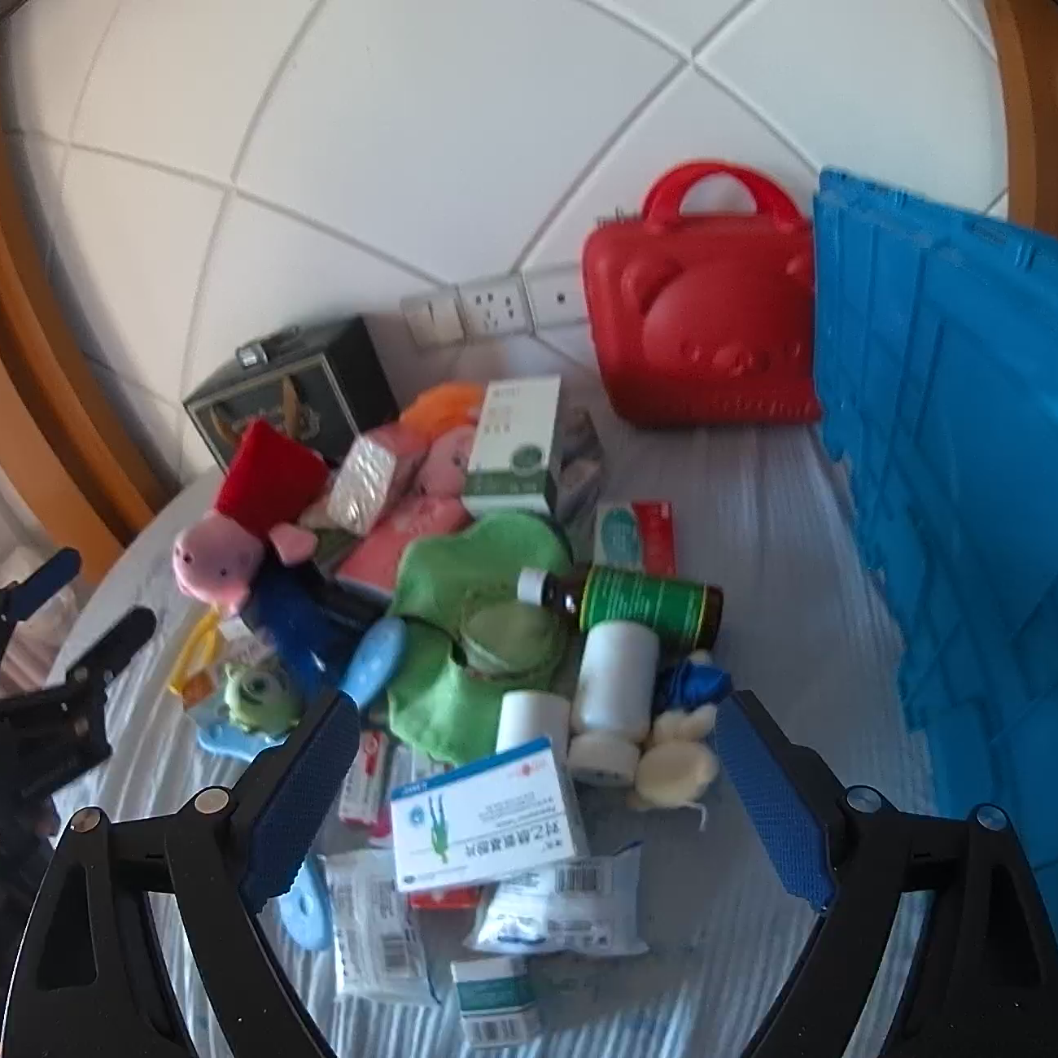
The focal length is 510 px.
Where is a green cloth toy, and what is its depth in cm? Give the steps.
Location: (477, 644)
Opposite edges: (407, 634), (567, 641)
Apparent span = √((567 - 407)² + (641 - 634)²) = 160 px
True span ≈ 12.1 cm
Distance from the camera = focal length · true span / apparent span = 510 · 12.1 / 160 = 38.6 cm
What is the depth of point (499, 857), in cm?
23.6
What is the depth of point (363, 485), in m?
0.45
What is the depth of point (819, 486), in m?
0.44
